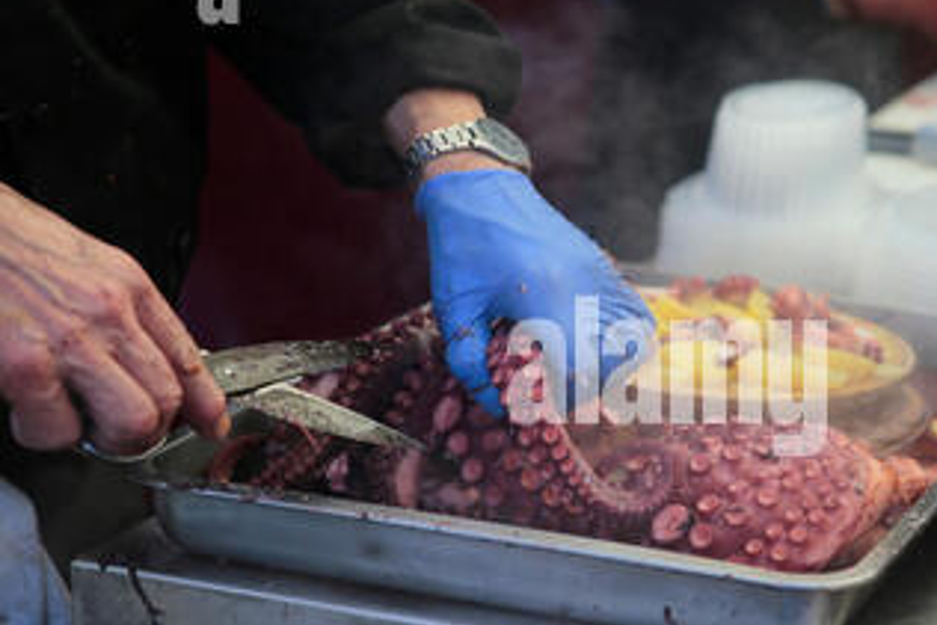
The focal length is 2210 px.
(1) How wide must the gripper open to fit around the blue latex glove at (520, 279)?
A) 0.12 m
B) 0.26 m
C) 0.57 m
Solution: A
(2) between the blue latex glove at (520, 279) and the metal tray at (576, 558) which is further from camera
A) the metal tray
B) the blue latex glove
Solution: B
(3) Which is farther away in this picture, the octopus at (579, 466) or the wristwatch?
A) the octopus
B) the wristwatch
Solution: B
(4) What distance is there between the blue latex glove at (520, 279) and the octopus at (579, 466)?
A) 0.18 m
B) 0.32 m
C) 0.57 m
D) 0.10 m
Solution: A
